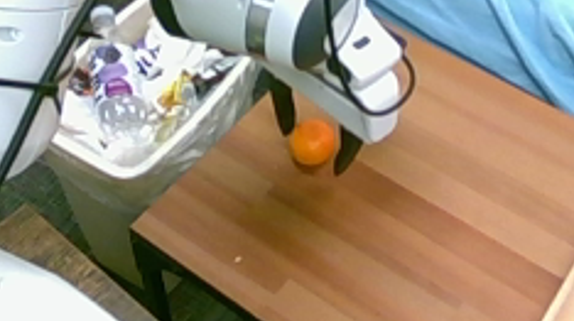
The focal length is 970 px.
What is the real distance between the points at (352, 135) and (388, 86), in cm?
9.0
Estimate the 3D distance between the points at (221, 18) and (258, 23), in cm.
3.5
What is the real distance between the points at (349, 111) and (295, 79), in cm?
8.2
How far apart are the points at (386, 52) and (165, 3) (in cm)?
23.1
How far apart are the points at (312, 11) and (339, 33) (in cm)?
4.1
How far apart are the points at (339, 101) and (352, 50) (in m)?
0.075
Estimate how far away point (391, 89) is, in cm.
97.8
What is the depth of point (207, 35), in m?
0.882
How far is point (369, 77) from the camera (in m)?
0.950
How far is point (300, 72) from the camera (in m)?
1.043
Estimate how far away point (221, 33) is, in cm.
87.1
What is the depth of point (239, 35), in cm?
86.6
